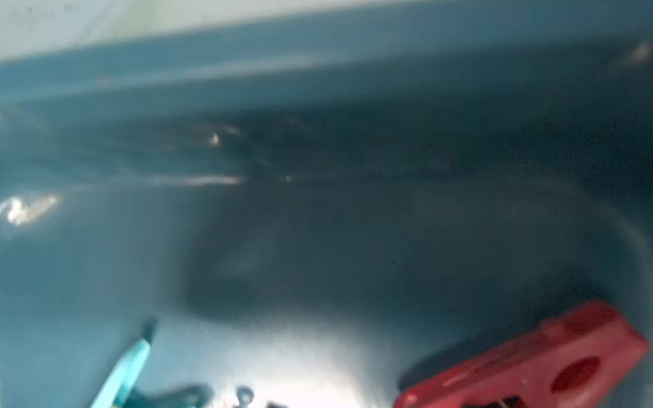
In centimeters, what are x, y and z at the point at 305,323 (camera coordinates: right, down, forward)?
(-0.7, 3.3, 11.4)

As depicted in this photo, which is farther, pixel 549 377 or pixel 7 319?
pixel 7 319

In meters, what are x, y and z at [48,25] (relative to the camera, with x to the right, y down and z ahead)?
(-0.097, -0.058, 0.119)

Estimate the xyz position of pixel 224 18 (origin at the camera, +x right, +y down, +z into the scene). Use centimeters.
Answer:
(-3.1, -5.2, 11.2)

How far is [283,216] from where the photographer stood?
0.368 ft

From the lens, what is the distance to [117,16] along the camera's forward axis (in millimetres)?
116

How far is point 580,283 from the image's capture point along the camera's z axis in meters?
0.10

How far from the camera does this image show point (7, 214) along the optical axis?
0.12 meters

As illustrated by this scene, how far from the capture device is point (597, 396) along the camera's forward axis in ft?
0.34

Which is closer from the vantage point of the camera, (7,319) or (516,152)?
(516,152)

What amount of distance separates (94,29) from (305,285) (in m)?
0.10

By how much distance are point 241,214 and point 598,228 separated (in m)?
0.09

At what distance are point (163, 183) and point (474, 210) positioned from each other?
0.09 m

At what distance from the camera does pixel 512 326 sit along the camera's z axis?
10.8 centimetres

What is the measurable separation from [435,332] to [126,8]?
0.13 m

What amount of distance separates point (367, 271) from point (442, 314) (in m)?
0.02

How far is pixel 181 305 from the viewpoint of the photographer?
0.388 feet

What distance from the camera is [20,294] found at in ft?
0.41

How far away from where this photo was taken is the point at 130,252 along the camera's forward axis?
119 millimetres

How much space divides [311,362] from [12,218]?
119 millimetres
